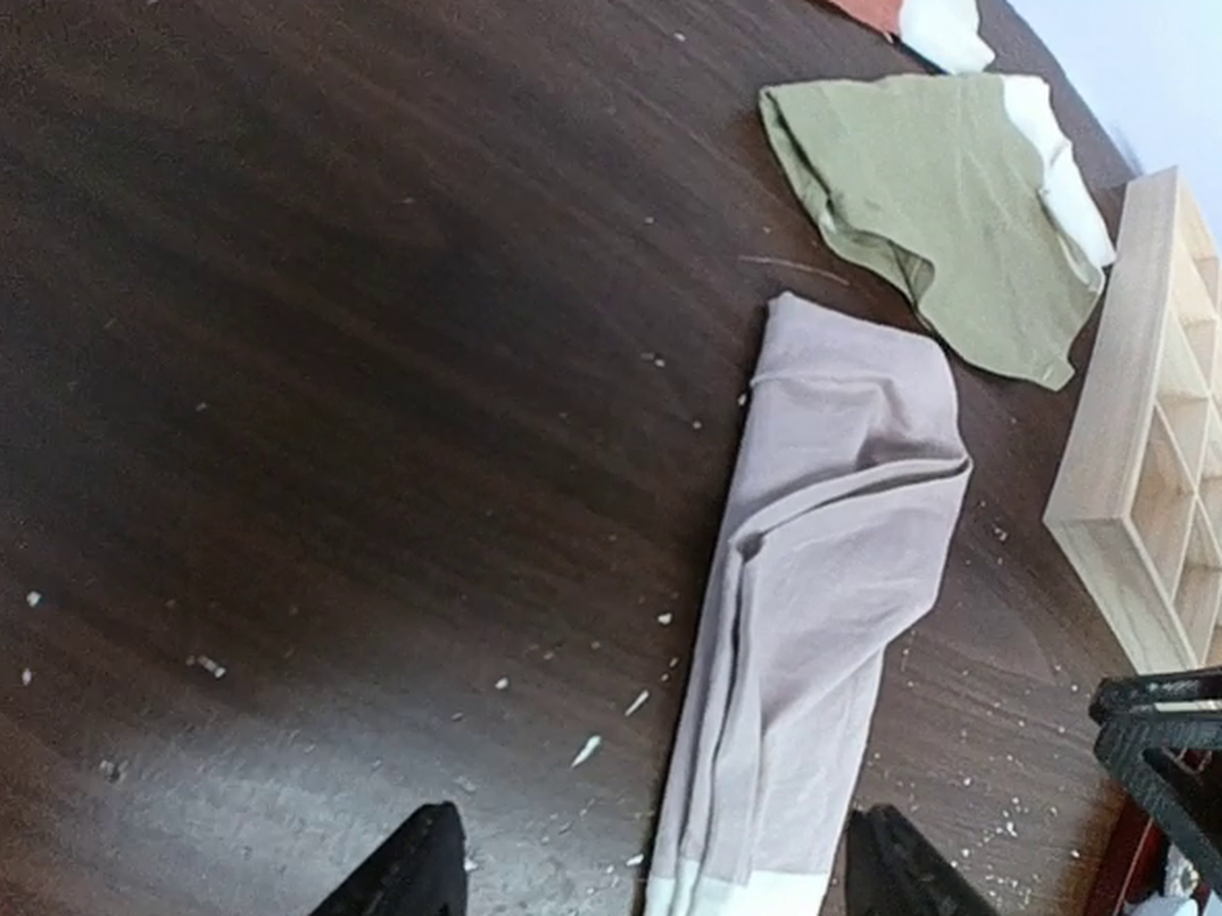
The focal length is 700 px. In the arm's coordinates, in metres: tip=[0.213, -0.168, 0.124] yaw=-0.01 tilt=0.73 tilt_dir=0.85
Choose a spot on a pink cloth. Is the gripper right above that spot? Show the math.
Pink cloth: at (850, 474)
Going straight down, the gripper lands at: (465, 696)
Offset right in the image ≈ 0.126 m
Offset up in the image ≈ 0.069 m
Image right, in the arm's axes = (cos(yaw), sin(yaw)) = (cos(-0.01), sin(-0.01)) = (1.000, -0.010)
Image up, in the arm's axes = (-sin(yaw), cos(yaw)) = (0.010, 1.000)
Move = offset right × image right + offset up × image up = 0.126 × (1.000, -0.010) + 0.069 × (0.010, 1.000) = (0.127, 0.068) m
New position = tip + move = (0.213, -0.168) + (0.127, 0.068) = (0.340, -0.100) m
Distance to move = √(0.127² + 0.068²) = 0.144 m
Lined up (within 0.02 m)? 0.144 ≥ 0.02, so no
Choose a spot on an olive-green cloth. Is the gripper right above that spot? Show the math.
Olive-green cloth: at (914, 174)
Going straight down, the gripper lands at: (465, 696)
Offset right in the image ≈ 0.195 m
Offset up in the image ≈ 0.217 m
Image right, in the arm's axes = (cos(yaw), sin(yaw)) = (cos(-0.01), sin(-0.01)) = (1.000, -0.010)
Image up, in the arm's axes = (-sin(yaw), cos(yaw)) = (0.010, 1.000)
Move = offset right × image right + offset up × image up = 0.195 × (1.000, -0.010) + 0.217 × (0.010, 1.000) = (0.197, 0.215) m
New position = tip + move = (0.213, -0.168) + (0.197, 0.215) = (0.410, 0.047) m
Distance to move = √(0.197² + 0.215²) = 0.292 m
Lined up (within 0.02 m)? 0.292 ≥ 0.02, so no
